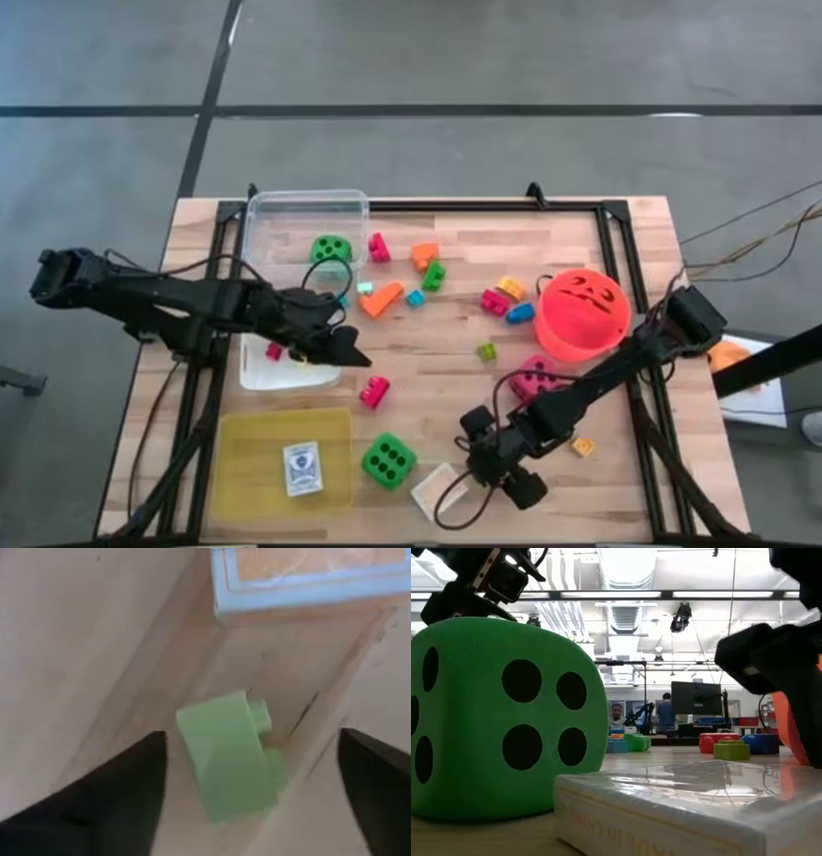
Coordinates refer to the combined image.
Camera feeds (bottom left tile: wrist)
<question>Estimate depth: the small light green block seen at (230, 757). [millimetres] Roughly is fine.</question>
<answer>96</answer>
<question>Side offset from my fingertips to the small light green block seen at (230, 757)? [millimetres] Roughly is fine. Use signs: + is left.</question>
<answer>+9</answer>
